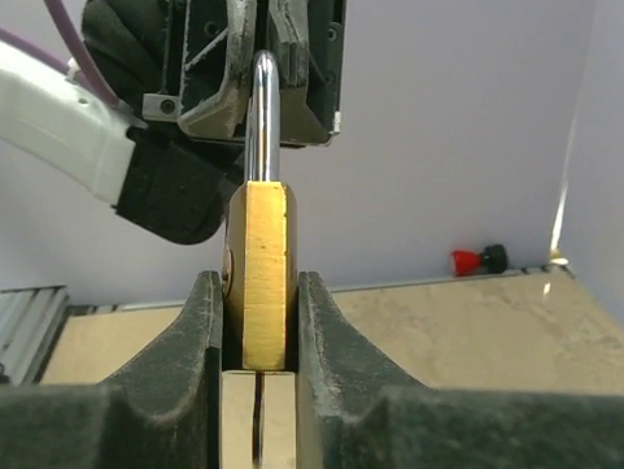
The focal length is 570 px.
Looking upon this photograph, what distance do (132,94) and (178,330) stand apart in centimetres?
24.4

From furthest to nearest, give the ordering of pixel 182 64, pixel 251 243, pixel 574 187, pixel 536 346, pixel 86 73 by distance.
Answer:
pixel 574 187 > pixel 536 346 > pixel 86 73 > pixel 182 64 > pixel 251 243

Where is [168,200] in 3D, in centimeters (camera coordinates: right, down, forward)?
(-8.4, -2.0, 32.1)

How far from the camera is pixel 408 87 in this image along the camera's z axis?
742 millimetres

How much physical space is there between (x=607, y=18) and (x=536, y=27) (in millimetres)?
79

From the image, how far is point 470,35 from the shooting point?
720mm

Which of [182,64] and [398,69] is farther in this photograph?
[398,69]

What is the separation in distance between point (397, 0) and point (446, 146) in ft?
0.678

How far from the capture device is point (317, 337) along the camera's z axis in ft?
0.323

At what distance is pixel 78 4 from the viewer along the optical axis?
0.643 metres

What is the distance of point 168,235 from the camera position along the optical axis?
0.334 meters

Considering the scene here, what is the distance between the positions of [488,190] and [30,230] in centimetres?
65.8

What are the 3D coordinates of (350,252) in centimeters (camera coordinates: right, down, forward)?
(5.6, 2.7, 84.9)

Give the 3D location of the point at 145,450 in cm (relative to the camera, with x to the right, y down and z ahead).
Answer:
(-1.4, 1.8, 4.5)

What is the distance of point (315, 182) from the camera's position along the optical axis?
0.789 metres

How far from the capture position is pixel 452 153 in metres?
0.794

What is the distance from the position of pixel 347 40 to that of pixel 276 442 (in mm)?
477

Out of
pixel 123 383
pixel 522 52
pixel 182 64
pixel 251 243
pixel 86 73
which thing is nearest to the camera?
pixel 123 383

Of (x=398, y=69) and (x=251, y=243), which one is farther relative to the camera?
(x=398, y=69)

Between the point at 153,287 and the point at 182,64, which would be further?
the point at 153,287

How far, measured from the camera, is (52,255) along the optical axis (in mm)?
797

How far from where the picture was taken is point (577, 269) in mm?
825

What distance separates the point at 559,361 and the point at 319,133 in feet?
1.853
